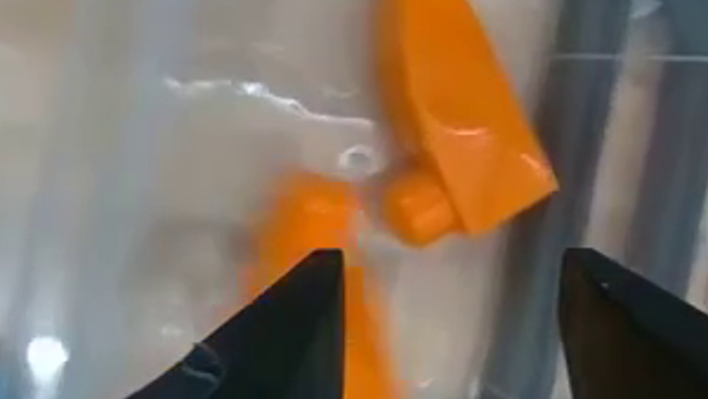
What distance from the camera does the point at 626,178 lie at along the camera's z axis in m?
0.328

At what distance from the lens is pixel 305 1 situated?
286mm

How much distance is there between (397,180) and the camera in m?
0.283

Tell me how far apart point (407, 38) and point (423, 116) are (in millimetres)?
28

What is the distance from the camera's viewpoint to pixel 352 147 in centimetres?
29.7

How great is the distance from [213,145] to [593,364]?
210 millimetres

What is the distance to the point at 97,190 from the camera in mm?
274

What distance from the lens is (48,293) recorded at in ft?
0.898

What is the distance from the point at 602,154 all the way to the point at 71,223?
7.98 inches

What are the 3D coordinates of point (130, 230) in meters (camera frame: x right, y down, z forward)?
(-0.079, 0.010, 0.279)

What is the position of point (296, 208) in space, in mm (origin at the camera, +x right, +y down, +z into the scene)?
(-21, 3, 285)

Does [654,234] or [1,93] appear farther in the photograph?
[654,234]

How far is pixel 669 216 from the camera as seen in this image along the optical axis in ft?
1.070

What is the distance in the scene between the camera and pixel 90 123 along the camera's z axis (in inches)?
10.68

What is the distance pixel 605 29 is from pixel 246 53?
14.3 cm

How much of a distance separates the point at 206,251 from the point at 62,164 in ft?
0.191

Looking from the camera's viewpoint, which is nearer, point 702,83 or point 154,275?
point 154,275

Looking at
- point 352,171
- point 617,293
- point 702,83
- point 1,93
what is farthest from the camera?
point 702,83

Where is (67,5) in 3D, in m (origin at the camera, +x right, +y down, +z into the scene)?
(-0.098, -0.067, 0.265)

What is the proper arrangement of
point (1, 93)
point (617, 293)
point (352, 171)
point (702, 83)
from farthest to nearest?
point (702, 83)
point (352, 171)
point (1, 93)
point (617, 293)

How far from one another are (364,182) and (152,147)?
80 mm

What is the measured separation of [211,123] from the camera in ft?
0.925
